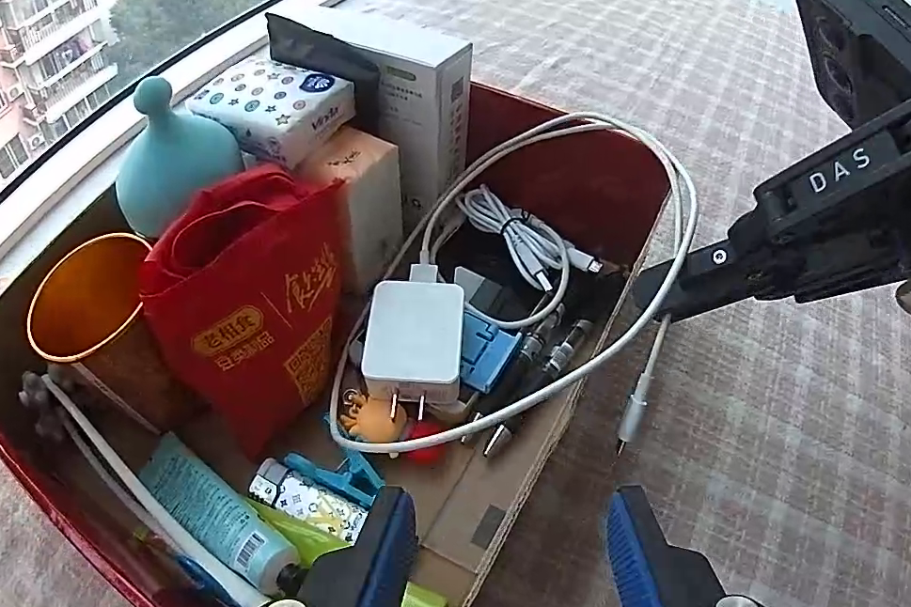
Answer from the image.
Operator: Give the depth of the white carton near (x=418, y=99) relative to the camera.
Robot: approx. 269 mm
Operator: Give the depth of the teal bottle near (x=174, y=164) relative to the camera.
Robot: approx. 203 mm
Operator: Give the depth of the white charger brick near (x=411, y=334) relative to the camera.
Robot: approx. 260 mm
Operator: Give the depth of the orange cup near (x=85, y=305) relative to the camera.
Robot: approx. 217 mm
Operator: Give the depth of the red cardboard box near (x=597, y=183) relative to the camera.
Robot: approx. 310 mm
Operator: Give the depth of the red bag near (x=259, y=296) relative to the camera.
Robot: approx. 219 mm
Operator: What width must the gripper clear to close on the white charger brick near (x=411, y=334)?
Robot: approx. 44 mm
